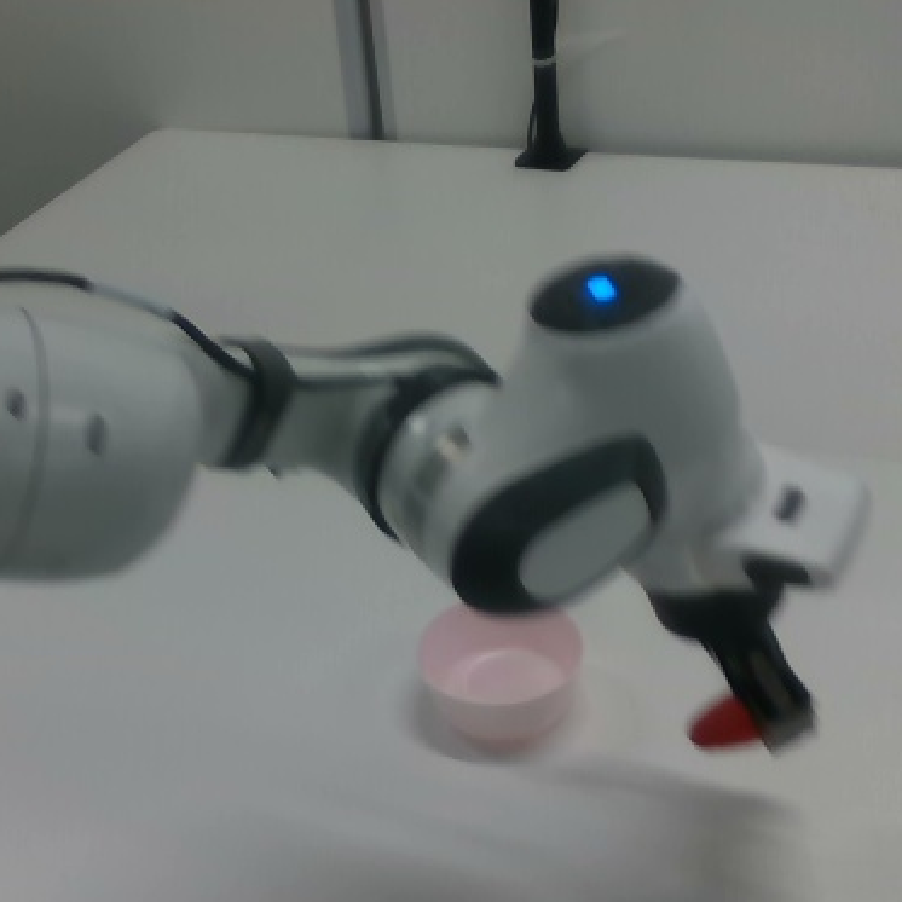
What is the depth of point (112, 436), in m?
0.54
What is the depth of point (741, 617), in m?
0.78
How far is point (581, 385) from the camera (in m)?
0.66
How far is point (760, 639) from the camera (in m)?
0.79
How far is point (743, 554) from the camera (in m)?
0.72
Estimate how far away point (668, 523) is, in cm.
72.1
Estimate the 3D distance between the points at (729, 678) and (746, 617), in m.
0.06
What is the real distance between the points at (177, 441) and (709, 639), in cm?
36.0
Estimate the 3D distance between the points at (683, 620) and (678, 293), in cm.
20.5
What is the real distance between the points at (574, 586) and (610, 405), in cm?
8.6
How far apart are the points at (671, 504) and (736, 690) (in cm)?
17.4
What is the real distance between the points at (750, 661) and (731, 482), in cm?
13.3
